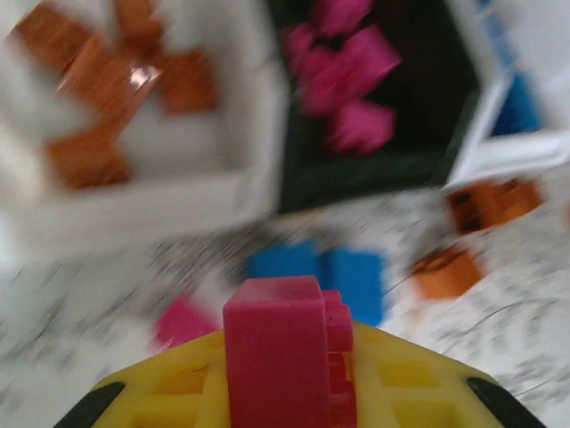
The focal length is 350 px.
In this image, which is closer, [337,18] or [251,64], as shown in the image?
[251,64]

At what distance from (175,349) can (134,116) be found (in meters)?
0.161

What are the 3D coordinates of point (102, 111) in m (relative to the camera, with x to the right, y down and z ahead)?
(-0.094, -0.052, 0.174)

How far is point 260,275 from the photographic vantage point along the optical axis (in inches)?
6.62

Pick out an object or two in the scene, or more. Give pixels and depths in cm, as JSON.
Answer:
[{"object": "magenta brick", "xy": [277, 338], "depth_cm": 6.2}, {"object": "black tray", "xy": [355, 174], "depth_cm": 18.8}]

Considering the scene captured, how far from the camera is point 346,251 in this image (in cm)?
18.5

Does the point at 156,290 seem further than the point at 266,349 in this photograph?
Yes

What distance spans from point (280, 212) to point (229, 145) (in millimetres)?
48

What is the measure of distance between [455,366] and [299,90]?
0.116 meters

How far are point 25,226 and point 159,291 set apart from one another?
0.226 ft

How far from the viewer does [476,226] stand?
234 millimetres

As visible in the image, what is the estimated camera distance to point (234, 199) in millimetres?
165

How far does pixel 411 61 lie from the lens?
0.218m

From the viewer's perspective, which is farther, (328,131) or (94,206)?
(328,131)

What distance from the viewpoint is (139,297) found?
0.178 metres

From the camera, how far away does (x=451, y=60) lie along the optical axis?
19.2cm

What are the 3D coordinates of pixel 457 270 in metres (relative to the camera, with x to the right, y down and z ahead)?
(0.100, 0.033, 0.205)

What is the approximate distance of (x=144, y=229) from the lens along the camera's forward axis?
15.5 centimetres
